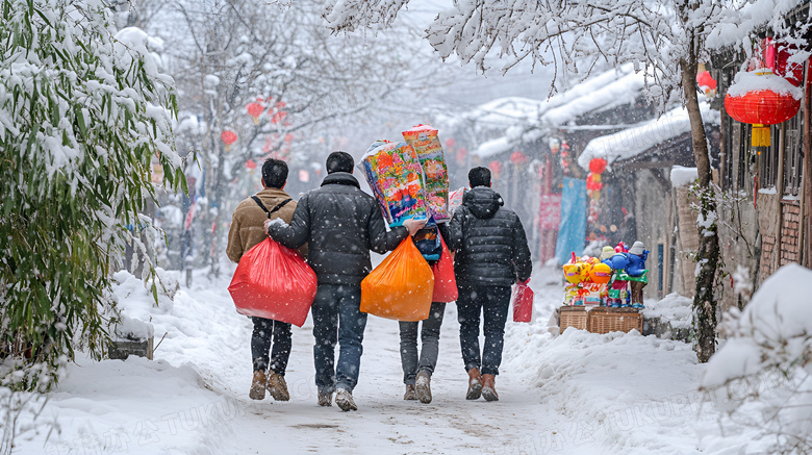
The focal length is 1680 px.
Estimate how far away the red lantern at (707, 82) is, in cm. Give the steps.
Endpoints: (698, 73), (715, 95)
Real span ≈ 40.7 cm
Span in the image = sqrt((715 - 698)^2 + (95 - 73)^2) = 28 px
Distance = focal length * real span / span in the image = 1680 * 40.7 / 28 = 2442.0 cm
